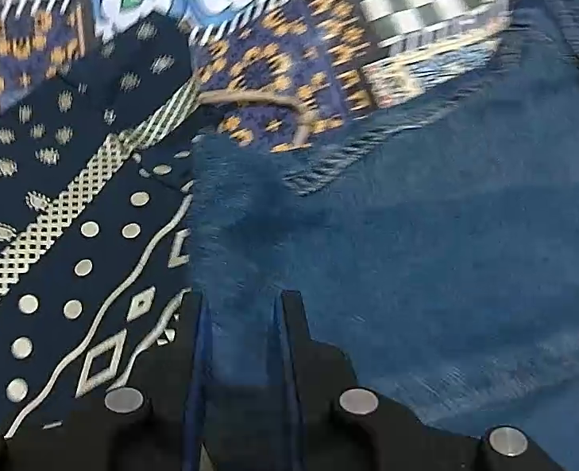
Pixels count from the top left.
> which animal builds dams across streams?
beaver
> Where along the depth axis is the point at (388, 454), counting from the camera, in millimeters? Just the number.
69
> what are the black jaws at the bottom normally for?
gripping and holding things
> How far away from the viewer does the blue denim jacket at pixel (546, 261) sit, in millimeters? Just the number.
165
> If I'm looking through this camera, how far away is the point at (201, 367), in millimeters? Just the number.
95
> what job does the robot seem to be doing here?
handling or folding a blue garment
> From the camera's point of view, is the point at (441, 104) more than 400 millimetres away?
no
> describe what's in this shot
A plain blue denim-like cloth lies on a busy patchwork fabric with dots, diamonds and floral prints, with black gripper fingers at the bottom.
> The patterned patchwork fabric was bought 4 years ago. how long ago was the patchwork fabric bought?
4 years ago
